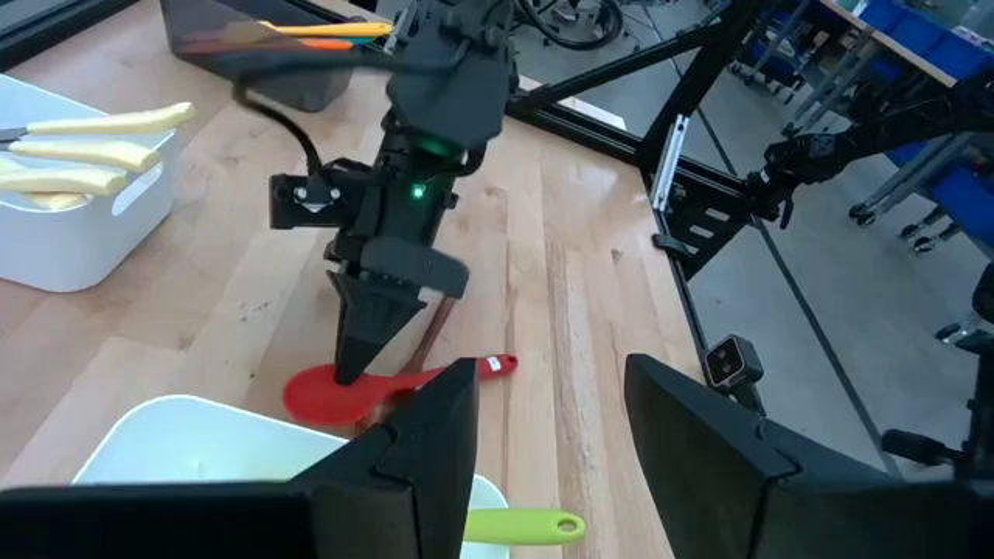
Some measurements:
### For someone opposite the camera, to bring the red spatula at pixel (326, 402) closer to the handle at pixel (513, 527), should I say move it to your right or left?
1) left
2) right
1

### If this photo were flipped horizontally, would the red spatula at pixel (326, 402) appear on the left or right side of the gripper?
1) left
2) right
2

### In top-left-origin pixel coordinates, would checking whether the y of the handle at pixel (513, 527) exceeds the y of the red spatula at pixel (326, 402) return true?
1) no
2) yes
2

